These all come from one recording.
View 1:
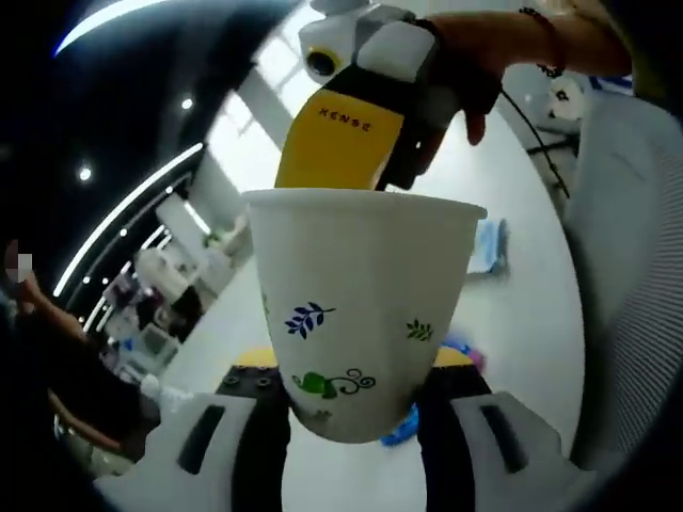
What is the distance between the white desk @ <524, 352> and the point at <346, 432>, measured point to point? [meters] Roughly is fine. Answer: 0.19 m
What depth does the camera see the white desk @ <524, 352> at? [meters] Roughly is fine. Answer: 0.15 m
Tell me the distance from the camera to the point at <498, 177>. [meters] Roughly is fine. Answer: 0.39 m
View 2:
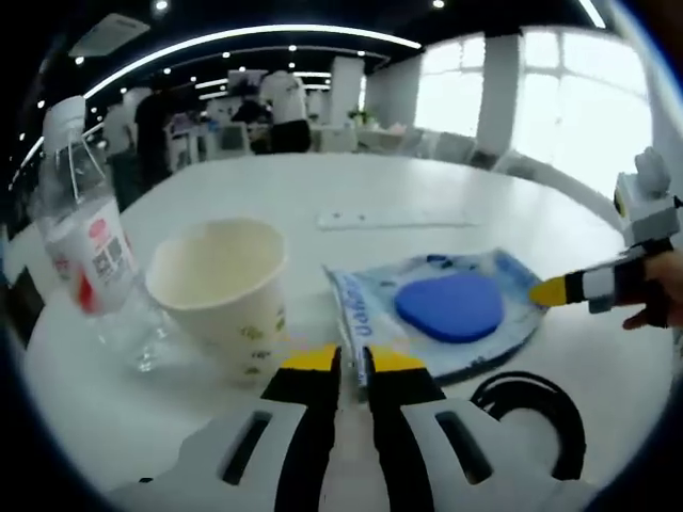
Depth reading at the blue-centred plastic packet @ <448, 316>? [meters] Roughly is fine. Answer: 0.16 m
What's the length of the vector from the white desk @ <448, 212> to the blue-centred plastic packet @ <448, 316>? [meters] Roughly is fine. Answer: 0.26 m
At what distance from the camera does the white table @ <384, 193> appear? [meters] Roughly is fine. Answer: 0.42 m
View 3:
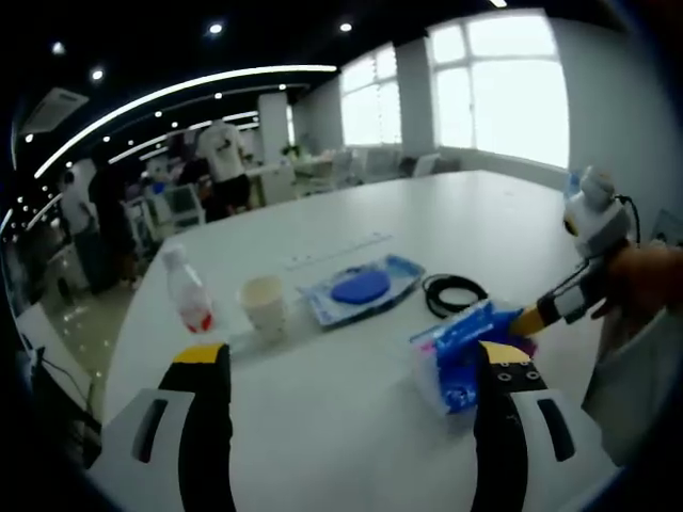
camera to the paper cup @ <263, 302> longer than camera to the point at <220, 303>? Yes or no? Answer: No
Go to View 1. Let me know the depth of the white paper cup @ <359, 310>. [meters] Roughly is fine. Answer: 0.06 m
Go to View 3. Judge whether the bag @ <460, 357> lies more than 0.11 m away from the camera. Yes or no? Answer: Yes
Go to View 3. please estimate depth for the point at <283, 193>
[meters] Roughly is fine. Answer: 3.01 m
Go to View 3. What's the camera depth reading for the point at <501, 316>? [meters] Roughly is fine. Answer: 0.20 m
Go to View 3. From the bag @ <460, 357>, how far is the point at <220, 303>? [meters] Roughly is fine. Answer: 0.41 m
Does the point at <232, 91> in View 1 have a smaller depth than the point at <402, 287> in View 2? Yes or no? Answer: No
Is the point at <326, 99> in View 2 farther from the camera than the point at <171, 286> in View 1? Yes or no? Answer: Yes
